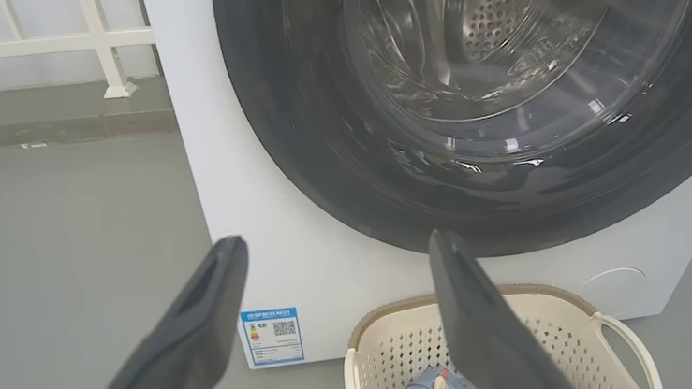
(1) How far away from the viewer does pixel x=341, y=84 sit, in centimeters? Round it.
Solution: The depth is 40 cm.
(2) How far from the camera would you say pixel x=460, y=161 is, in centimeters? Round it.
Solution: I'd say 46 cm.
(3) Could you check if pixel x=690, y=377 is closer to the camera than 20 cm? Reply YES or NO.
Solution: NO.
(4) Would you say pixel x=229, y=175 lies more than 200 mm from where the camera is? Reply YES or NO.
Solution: YES.
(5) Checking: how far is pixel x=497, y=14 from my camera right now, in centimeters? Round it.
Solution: Somewhere near 43 cm.
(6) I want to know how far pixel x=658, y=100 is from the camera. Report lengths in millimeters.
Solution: Roughly 432 mm from the viewpoint.
